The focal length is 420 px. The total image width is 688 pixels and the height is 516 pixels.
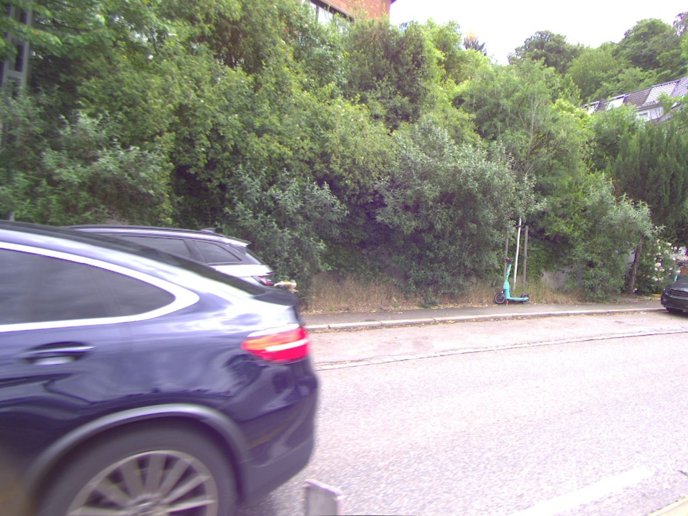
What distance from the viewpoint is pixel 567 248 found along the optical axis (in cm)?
1242

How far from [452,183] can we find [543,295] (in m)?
5.20

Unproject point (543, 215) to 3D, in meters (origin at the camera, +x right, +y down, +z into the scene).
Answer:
(6.09, -1.24, 12.59)

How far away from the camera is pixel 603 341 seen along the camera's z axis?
717cm

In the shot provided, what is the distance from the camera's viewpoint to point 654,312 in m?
10.4

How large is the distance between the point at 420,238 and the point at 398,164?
211 centimetres

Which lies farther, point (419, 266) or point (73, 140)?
point (419, 266)

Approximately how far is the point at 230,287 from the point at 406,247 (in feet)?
27.3

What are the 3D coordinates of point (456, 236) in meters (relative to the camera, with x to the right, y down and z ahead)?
(2.77, -0.51, 10.26)

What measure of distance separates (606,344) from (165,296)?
7.12m

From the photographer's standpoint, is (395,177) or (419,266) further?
(419,266)

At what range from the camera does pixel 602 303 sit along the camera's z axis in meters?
11.1

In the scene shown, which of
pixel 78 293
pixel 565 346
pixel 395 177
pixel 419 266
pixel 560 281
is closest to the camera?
pixel 78 293

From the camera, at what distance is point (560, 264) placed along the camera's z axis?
1367 centimetres

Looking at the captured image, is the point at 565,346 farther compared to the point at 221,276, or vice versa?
the point at 565,346

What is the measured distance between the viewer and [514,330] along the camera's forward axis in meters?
7.68

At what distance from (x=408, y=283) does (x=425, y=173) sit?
8.35 feet

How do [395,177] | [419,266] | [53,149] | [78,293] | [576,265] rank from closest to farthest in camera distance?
[78,293], [53,149], [395,177], [419,266], [576,265]

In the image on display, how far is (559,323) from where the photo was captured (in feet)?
28.1

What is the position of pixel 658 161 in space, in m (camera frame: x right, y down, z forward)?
(9.65, -2.86, 12.46)

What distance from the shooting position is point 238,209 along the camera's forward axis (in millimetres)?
7852

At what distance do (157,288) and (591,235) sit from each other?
12971 mm

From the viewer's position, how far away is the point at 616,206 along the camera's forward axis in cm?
1120
